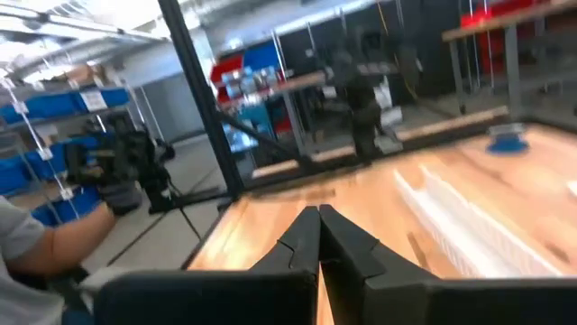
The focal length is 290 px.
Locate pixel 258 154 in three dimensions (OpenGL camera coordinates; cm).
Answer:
(-29.8, 9.5, -281.4)

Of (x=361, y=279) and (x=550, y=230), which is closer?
(x=361, y=279)

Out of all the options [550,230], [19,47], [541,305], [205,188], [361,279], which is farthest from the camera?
[19,47]

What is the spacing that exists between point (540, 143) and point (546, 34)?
132.78 inches

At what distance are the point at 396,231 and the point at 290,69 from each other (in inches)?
139.71

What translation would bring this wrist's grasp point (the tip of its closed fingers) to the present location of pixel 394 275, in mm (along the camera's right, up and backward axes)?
(10, -3, 51)

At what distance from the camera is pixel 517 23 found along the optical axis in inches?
101.81

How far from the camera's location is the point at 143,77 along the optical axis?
4522 millimetres

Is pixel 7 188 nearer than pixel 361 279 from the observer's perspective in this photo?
No

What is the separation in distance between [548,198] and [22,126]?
152.92 inches

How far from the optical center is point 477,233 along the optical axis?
14.75 inches

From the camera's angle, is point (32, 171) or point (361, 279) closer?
point (361, 279)

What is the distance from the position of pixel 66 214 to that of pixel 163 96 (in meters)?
2.242

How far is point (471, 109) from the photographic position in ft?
11.004

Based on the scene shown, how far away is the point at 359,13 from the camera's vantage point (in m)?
3.784

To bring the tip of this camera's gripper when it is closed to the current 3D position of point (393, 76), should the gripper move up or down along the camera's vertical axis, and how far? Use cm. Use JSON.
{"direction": "up", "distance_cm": 18.3}

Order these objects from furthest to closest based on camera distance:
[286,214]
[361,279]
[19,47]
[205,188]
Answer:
1. [19,47]
2. [205,188]
3. [286,214]
4. [361,279]

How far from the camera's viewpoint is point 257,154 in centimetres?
281.2

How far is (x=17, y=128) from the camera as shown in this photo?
283.6 centimetres

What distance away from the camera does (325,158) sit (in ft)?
2.673

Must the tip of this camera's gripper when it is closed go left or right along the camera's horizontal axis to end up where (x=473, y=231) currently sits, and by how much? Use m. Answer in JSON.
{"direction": "right", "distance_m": 0.231}

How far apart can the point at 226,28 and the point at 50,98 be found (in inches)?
104.25

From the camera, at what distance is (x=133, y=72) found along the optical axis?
449.5cm

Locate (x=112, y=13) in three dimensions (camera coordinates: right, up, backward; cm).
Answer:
(-255.1, 216.9, -417.3)

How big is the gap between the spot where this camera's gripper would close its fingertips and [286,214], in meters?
0.491

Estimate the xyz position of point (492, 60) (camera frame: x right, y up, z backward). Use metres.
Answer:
(2.343, 1.205, -3.338)

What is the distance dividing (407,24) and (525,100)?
162.6 centimetres
